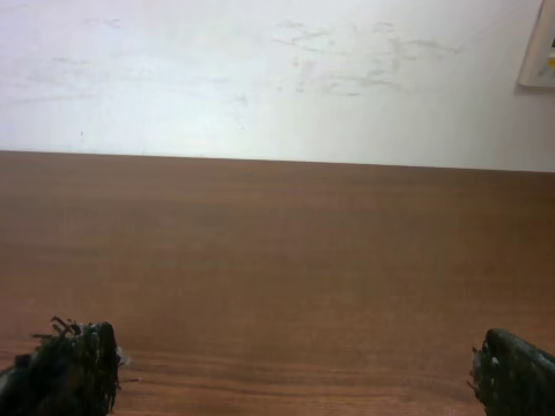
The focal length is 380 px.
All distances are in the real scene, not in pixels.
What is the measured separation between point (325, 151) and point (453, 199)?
214 millimetres

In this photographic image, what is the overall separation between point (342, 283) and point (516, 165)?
0.440 meters

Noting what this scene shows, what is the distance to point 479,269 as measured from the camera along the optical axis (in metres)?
0.383

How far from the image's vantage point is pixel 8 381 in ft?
0.216

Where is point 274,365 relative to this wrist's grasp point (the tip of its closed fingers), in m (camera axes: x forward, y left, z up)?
(0.192, 0.008, -0.086)

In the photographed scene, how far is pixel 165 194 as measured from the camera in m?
0.523

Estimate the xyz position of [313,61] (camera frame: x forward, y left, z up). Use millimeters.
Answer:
(547, -54, 215)

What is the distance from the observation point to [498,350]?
0.084m

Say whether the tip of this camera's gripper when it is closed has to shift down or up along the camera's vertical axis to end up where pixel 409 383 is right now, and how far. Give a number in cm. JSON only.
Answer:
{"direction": "down", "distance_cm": 9.6}

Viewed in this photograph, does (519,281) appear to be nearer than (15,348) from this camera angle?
No

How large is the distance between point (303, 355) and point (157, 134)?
1.489ft

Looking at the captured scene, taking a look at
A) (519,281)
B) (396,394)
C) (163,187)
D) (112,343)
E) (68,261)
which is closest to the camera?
(112,343)

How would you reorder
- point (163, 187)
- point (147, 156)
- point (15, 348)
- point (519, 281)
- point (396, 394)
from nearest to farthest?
point (396, 394) → point (15, 348) → point (519, 281) → point (163, 187) → point (147, 156)

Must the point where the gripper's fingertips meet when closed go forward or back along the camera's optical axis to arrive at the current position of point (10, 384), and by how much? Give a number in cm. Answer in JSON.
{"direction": "back", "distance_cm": 2.9}

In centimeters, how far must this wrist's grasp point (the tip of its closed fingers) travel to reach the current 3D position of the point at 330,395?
19.9

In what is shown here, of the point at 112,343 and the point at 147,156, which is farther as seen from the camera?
the point at 147,156

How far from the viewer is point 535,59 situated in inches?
20.11

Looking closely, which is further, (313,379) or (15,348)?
(15,348)

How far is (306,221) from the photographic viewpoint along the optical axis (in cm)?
46.5

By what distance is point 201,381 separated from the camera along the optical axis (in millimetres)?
275

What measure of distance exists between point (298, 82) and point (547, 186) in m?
0.422

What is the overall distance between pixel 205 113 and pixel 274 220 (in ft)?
0.772

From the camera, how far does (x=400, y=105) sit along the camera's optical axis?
570 millimetres

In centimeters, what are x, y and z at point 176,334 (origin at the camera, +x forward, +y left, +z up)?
(31.3, 8.2, -10.4)

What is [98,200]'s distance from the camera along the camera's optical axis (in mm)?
505

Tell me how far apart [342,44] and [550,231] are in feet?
1.228

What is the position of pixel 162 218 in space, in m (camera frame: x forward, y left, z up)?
(0.469, 0.140, -0.013)
